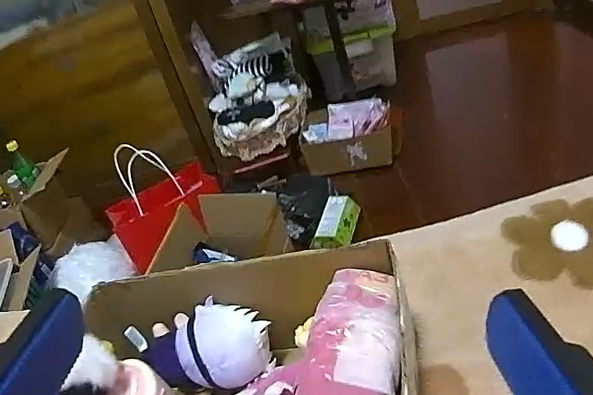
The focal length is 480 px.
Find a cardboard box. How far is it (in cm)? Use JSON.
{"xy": [246, 226], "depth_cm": 90.9}
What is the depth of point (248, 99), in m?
1.290
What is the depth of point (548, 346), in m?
0.080
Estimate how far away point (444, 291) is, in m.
0.380
